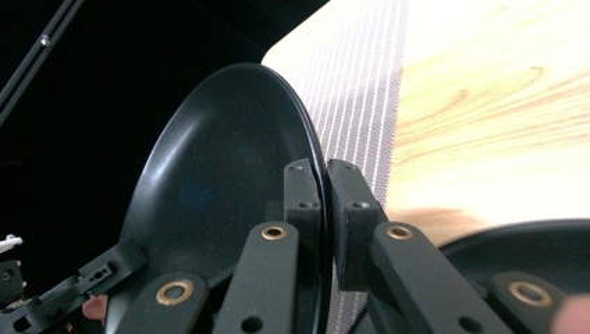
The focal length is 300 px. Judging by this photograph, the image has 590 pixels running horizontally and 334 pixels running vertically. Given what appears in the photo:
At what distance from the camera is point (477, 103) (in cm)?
19.7

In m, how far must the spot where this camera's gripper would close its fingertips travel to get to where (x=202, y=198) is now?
0.11

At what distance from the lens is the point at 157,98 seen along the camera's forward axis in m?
0.99

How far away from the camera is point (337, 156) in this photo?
0.29 m

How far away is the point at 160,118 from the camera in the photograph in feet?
3.31

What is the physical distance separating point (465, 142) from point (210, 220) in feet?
0.56

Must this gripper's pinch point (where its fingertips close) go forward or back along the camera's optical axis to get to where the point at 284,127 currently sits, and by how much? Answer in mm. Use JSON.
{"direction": "forward", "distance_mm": 33}

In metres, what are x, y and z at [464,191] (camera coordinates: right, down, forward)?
(0.102, 0.015, 0.181)

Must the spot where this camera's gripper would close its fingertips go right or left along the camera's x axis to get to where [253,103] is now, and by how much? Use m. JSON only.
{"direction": "left", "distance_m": 0.032}

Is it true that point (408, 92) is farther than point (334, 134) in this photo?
No

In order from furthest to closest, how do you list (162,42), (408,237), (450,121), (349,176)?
(162,42), (450,121), (349,176), (408,237)

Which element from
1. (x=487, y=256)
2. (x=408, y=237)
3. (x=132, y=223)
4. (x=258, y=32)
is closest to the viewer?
(x=408, y=237)

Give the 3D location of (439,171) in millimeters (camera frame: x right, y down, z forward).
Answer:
(96, 3, 199)

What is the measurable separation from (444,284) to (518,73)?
0.617ft

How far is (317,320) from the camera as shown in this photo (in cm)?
8.2

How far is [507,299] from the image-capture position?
0.173 feet

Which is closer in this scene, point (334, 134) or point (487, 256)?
point (487, 256)

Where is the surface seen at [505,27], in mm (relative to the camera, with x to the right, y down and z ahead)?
(143, -94, 203)

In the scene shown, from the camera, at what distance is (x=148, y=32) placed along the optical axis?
0.93m

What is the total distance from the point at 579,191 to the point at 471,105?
0.08 meters

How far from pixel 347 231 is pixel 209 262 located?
0.429 ft

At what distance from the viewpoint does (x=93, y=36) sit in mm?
862

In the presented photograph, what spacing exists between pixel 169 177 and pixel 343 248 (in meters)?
0.19

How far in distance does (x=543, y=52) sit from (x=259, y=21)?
3.523ft

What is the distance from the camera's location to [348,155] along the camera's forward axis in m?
0.28

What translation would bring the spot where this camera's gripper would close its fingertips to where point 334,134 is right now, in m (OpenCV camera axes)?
(0.032, -0.039, 0.193)

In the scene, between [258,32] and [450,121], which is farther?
[258,32]
